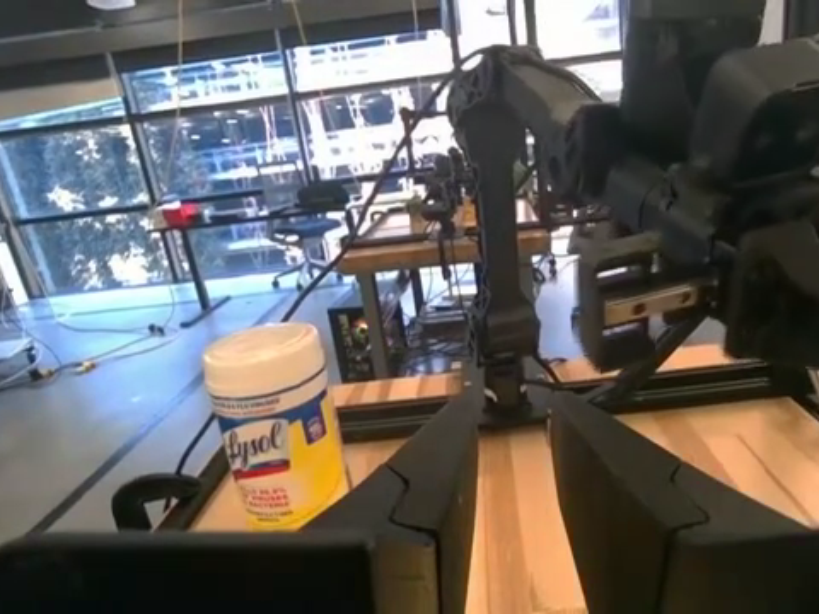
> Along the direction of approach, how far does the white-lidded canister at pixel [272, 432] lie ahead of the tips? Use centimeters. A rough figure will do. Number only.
32
